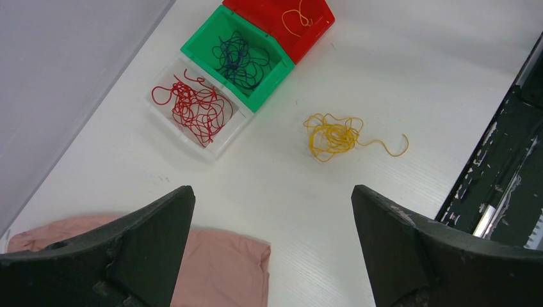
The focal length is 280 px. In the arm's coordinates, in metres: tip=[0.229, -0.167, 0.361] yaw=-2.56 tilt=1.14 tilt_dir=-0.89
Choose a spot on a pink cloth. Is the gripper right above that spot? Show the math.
Pink cloth: at (223, 276)
Going straight down, the gripper lands at: (317, 213)
Error right in the picture ~ -0.167 m
Error up in the picture ~ -0.106 m
Picture right, in the arm's axes = (cos(yaw), sin(yaw)) = (cos(-2.56), sin(-2.56)) = (-0.836, -0.549)
Picture up, in the arm's axes = (-sin(yaw), cos(yaw)) = (0.549, -0.836)
Move = error right * picture right + error up * picture up = -0.167 * (-0.836, -0.549) + (-0.106) * (0.549, -0.836) = (0.081, 0.180) m
New position = tip + move = (0.229, -0.167) + (0.081, 0.180) = (0.310, 0.013) m
Length of the move = sqrt(0.081**2 + 0.180**2) = 0.197 m
Lined up (within 0.02 m)? 0.197 >= 0.02, so no
